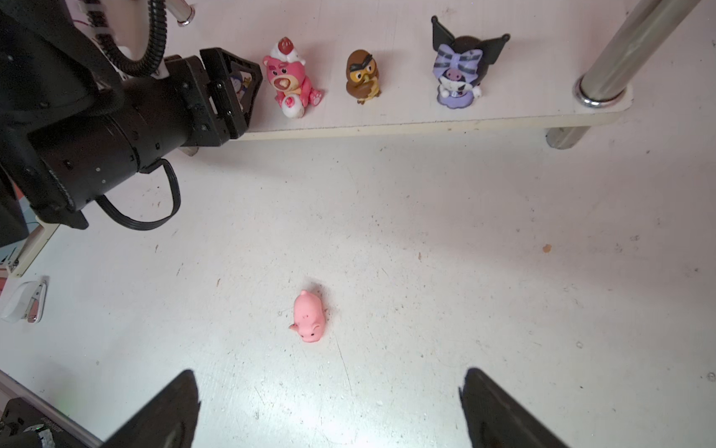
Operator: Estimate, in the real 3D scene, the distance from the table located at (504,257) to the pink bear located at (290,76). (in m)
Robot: about 0.260m
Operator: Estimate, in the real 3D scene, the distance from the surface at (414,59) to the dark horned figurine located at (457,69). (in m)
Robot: about 0.084m
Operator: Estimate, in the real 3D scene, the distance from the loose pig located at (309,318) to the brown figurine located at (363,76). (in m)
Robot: about 0.222m
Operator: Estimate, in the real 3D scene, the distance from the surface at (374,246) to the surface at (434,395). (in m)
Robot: about 0.143m
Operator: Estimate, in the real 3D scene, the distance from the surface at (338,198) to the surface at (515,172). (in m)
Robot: about 0.187m
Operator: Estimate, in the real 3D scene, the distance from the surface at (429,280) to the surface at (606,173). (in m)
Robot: about 0.185m
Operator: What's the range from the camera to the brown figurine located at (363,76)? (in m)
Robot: about 0.253m
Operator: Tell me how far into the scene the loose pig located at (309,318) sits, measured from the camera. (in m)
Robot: about 0.285m
